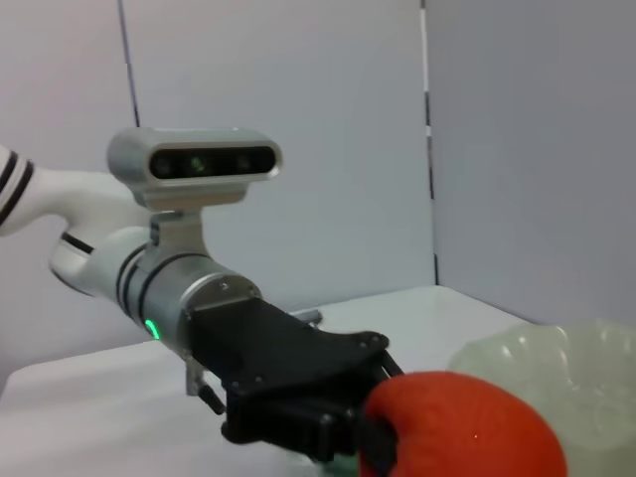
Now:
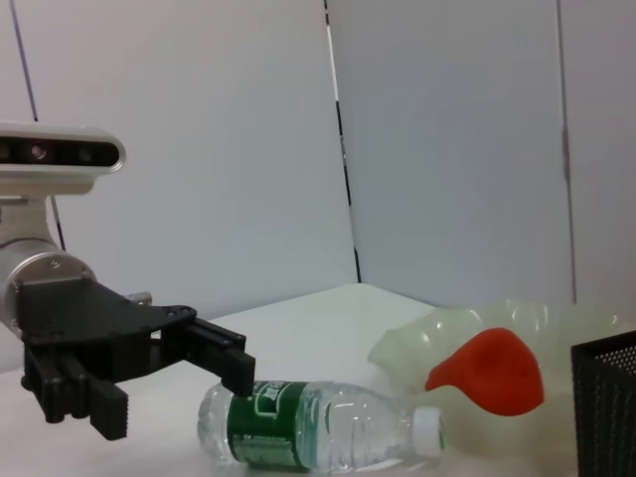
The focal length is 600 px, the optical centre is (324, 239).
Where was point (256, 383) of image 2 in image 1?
hidden
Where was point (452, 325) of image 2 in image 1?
[536, 341]
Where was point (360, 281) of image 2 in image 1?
[438, 283]
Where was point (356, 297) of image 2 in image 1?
[434, 301]
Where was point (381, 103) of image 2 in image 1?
[472, 104]
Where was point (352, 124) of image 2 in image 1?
[440, 124]
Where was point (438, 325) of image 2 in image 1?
[521, 340]
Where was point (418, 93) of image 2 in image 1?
[513, 96]
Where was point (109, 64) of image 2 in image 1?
[206, 59]
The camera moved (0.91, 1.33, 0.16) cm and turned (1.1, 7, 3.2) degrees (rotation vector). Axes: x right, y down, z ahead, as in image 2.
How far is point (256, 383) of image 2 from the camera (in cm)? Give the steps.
Same point in image 1: hidden, so can't triangulate
Depth ≈ 45.7 cm
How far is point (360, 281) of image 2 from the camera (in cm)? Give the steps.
Same point in image 1: (438, 283)
Lens distortion: small
With the camera's turn undone = (438, 283) rotated by (-1.1, -7, -3.2) degrees = (366, 290)
Parallax in y = 290 - 281 = 9 px, too small to triangulate
Depth ≈ 94.4 cm
